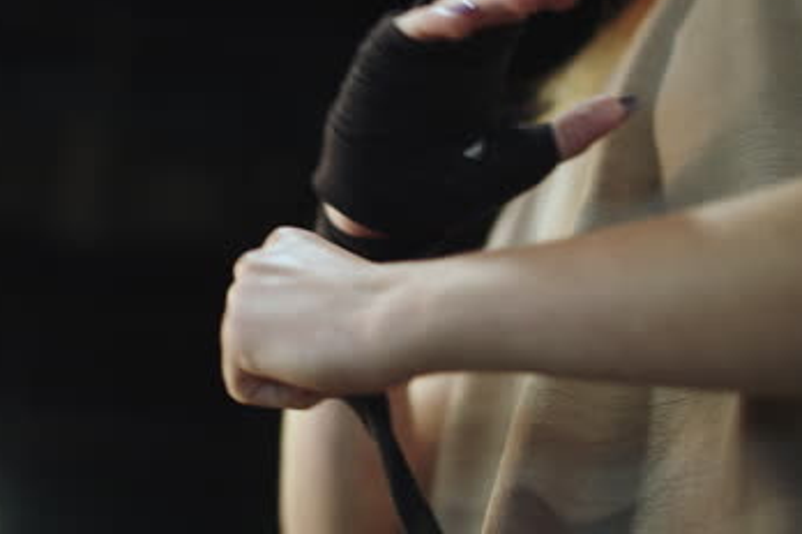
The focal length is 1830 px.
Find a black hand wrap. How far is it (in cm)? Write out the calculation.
Location: (427, 136)
Opposite edges: (316, 192), (501, 97)
Apparent size = sqrt((501 - 316)^2 + (192 - 97)^2) = 208 px
Physical size ≈ 9.5 cm
Depth = focal length * physical size / apparent size = 1830 * 9.5 / 208 = 83.6 cm
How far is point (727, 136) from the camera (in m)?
0.840
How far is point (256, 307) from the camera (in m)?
0.826
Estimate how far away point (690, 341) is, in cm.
73.4
